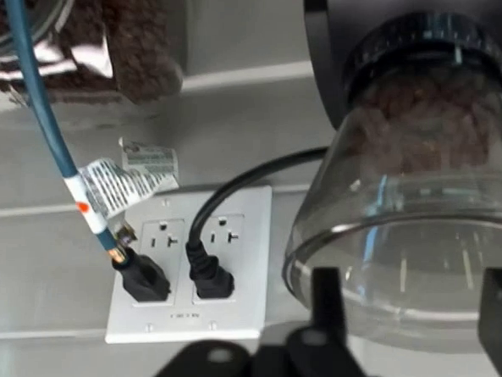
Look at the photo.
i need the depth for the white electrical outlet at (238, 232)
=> about 45.0 cm
